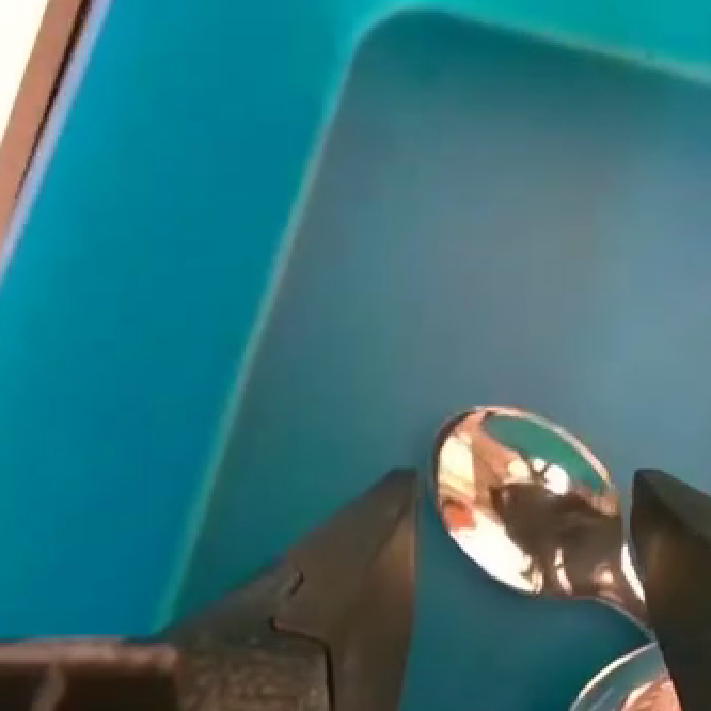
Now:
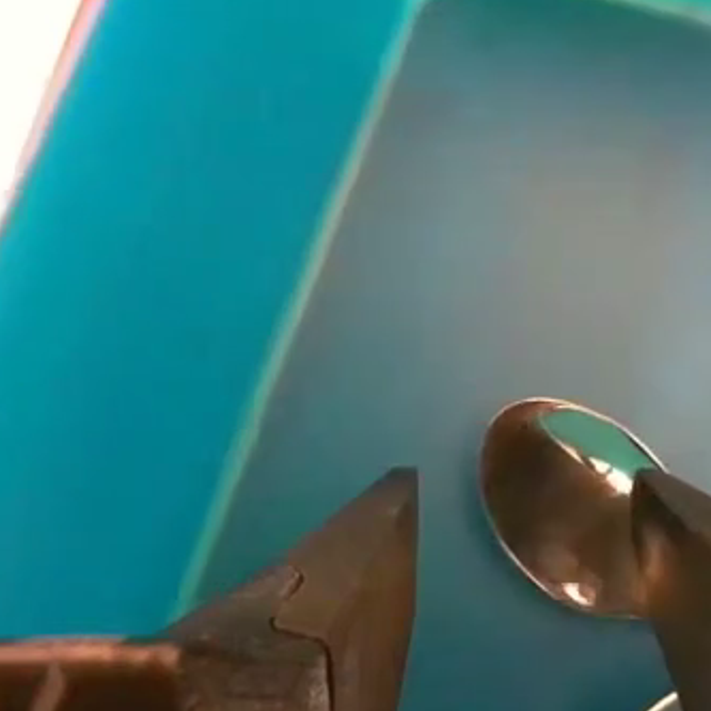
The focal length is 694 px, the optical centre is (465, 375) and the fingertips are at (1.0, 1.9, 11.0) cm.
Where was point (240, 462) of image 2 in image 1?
[215, 466]
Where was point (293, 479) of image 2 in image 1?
[266, 482]
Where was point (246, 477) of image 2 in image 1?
[221, 481]
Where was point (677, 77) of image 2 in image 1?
[596, 108]
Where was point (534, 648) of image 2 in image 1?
[492, 633]
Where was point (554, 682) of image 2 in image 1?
[510, 662]
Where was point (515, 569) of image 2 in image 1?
[467, 559]
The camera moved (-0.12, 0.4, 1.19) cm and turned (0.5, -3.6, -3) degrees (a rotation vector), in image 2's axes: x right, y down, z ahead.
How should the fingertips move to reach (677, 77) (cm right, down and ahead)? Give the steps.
Same point in image 1: (596, 108)
Lens distortion: small
Without the rotation = (596, 108) rotated by (-0.5, 3.6, 3) degrees = (655, 120)
Parallax in y = 120 - 77 = 43 px
Pixels from centre = 120 - 375 = -255 px
Depth = (focal length * move down - pixels from centre * move ahead) / parallax = (694 * 0.4 - (-255) * 1.19) / 43 = (277.6 - (-303.45)) / 43 = 581.05 / 43 = 13.5 cm
Right of the camera = (x - centre x) * depth / focal length = (677 - 465) * 13.5 / 694 = 4.1 cm
Down from the camera = (y - centre y) * depth / focal length = (77 - 375) * 13.5 / 694 = -5.8 cm
From the fingertips = (right, down, depth) - fingertips = (4.1, -5.8, 13.5) - (1.0, 1.9, 11.0) = (3.1, -7.7, 2.5) cm
Is that point where the fingertips would close? no
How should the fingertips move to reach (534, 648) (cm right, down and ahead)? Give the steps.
Same point in image 1: (492, 633)
Lens distortion: small
Without the rotation = (492, 633) rotated by (-0.5, 3.6, 3) degrees = (522, 643)
Parallax in x = 522 - 534 = -12 px
Pixels from centre = 522 - 465 = 57 px
Depth = (focal length * move right - pixels from centre * move ahead) / parallax = (694 * (-0.12) - 57 * 1.19) / (-12) = (-83.28 - 67.83) / (-12) = -151.11 / (-12) = 12.6 cm
Right of the camera = (x - centre x) * depth / focal length = (534 - 465) * 12.6 / 694 = 1.3 cm
Down from the camera = (y - centre y) * depth / focal length = (648 - 375) * 12.6 / 694 = 5.0 cm
From the fingertips = (right, down, depth) - fingertips = (1.3, 5.0, 12.6) - (1.0, 1.9, 11.0) = (0.3, 3.1, 1.6) cm
Is that point where the fingertips would close? no
